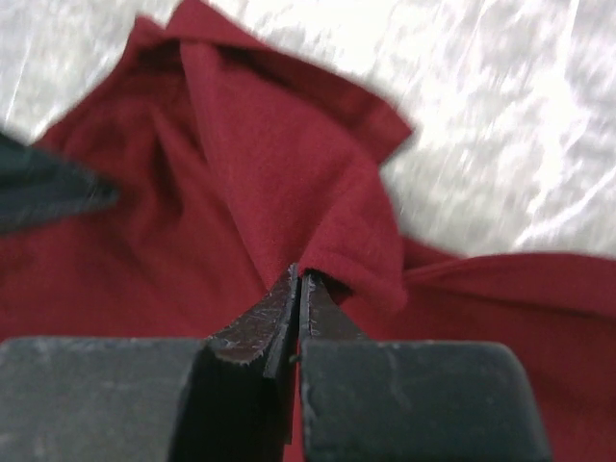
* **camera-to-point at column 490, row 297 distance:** 19.7 cm.
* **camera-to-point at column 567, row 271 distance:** 18.8 cm.
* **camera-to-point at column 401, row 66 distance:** 22.8 cm.
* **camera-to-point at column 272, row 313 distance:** 9.6 cm.
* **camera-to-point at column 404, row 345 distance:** 3.4 cm.
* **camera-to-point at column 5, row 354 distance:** 3.3 cm.
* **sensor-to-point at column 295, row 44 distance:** 24.9 cm.
